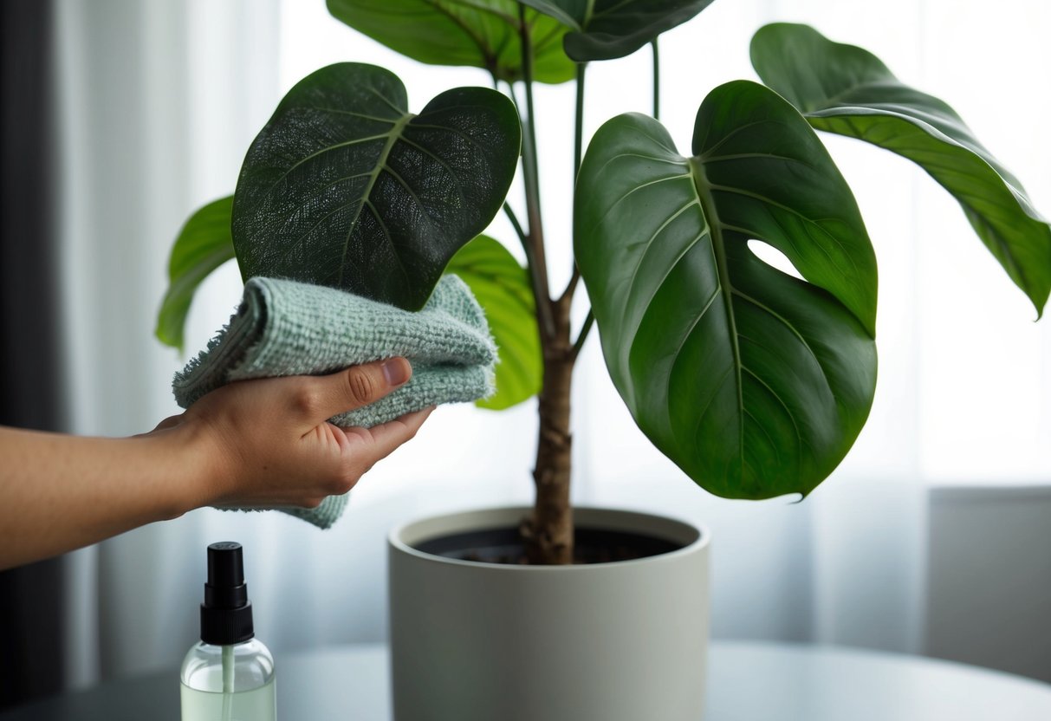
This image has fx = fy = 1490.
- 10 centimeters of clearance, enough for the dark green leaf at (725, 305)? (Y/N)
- N
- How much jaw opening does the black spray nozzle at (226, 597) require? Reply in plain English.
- Measured across, the black spray nozzle at (226, 597) comes to 2.4 centimeters.
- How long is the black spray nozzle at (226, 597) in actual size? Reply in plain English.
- Tip to tip, the black spray nozzle at (226, 597) measures about 5.7 centimeters.
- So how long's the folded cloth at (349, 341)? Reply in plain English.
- Physically, the folded cloth at (349, 341) is about 16.9 centimeters in length.
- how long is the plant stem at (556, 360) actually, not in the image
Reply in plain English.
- Tip to tip, the plant stem at (556, 360) measures about 37.1 centimeters.
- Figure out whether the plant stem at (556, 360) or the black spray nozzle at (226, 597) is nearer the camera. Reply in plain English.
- Weighing the black spray nozzle at (226, 597) against the plant stem at (556, 360) for camera distance, the nearer is the black spray nozzle.
